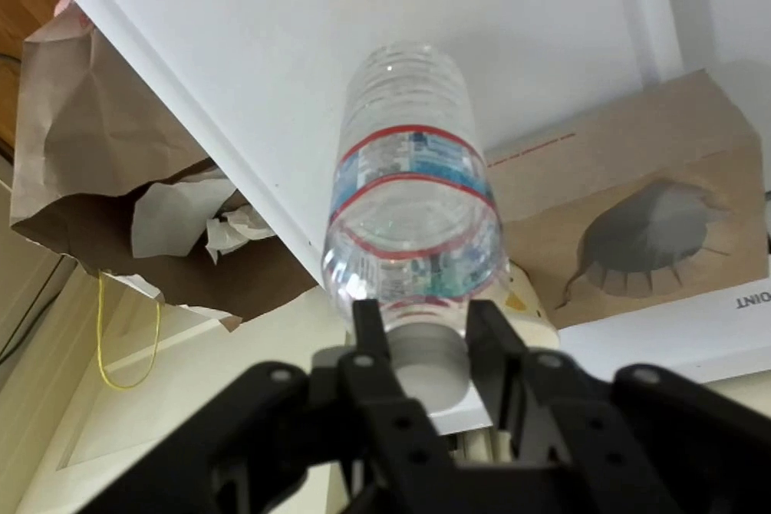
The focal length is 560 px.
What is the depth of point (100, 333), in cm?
165.0
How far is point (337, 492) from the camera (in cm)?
55.8
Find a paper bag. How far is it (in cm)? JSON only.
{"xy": [630, 194], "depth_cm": 29.7}
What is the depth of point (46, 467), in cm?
131.0
